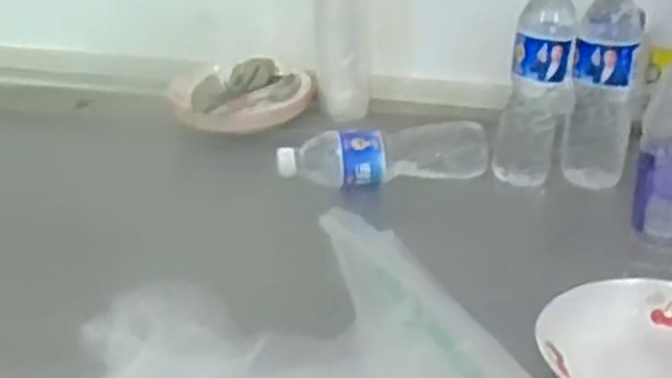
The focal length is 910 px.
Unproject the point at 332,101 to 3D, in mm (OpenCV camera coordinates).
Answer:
(-4, -110, 1155)

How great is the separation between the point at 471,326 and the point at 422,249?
1.299 feet

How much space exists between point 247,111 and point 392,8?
24.8cm

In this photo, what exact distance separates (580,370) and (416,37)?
0.653m

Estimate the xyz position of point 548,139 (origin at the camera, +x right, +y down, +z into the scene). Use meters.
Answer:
(0.234, -0.055, 0.996)

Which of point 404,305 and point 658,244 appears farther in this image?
point 658,244

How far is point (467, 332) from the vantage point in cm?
62.5

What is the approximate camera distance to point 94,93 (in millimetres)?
1213

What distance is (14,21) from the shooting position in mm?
1276

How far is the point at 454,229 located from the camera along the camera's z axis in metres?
1.028

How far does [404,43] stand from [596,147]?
0.335 metres

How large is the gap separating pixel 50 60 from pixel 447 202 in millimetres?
603

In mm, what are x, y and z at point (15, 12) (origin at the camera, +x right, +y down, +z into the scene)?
(-439, -241, 1273)

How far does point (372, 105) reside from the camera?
1.203 meters

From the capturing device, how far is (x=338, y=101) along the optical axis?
3.786 ft

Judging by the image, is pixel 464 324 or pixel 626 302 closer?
pixel 464 324

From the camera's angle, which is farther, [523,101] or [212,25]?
[212,25]

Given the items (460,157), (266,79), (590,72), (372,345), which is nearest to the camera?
(372,345)

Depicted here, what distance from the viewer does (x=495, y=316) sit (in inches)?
41.79

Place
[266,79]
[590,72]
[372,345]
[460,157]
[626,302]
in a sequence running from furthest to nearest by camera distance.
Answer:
[266,79], [460,157], [590,72], [626,302], [372,345]

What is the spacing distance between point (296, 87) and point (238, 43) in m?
0.143

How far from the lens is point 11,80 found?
1.241 m

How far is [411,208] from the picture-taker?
3.309 feet
